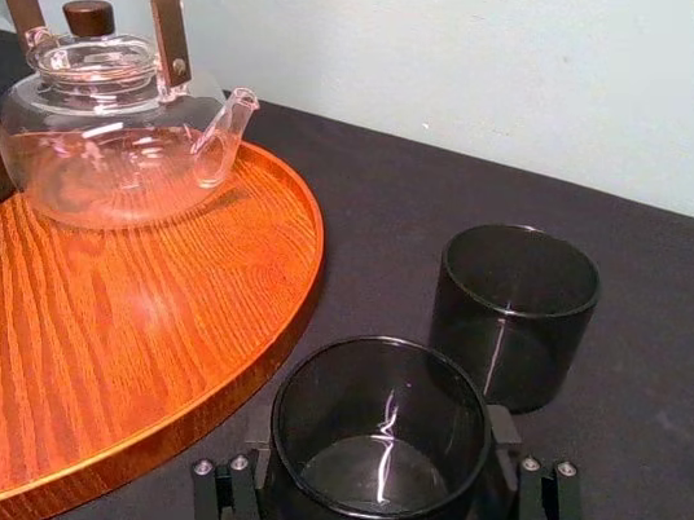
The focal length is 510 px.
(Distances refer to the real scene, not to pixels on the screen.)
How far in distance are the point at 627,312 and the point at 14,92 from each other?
1.263ft

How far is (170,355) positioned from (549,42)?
1.086 ft

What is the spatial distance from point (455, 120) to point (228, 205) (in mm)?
208

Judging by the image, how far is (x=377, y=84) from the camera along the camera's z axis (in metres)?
0.46

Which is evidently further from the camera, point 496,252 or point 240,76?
point 240,76

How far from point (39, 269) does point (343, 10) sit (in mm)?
318

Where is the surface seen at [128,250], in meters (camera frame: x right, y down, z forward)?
(-0.133, -0.006, 0.315)

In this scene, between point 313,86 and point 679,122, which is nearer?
point 679,122

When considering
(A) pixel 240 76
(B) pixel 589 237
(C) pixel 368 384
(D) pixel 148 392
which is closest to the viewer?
(C) pixel 368 384

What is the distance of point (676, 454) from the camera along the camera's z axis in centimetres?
20.5

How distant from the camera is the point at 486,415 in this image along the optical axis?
16.5 centimetres

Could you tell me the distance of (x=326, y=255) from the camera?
319 mm

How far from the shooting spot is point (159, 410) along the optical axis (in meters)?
0.22

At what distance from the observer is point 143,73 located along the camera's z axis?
298 millimetres

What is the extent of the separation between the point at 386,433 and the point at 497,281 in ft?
0.34

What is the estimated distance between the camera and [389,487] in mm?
180

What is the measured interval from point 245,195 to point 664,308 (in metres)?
0.28

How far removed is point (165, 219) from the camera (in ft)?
1.07

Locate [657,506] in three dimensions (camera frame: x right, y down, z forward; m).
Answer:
(0.118, 0.094, 0.187)

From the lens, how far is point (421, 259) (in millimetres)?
315

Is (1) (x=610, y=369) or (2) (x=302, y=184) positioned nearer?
(1) (x=610, y=369)

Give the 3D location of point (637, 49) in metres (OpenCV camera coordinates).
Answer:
(0.196, -0.142, 0.337)

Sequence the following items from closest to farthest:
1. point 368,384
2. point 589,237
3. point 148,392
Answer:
point 368,384, point 148,392, point 589,237
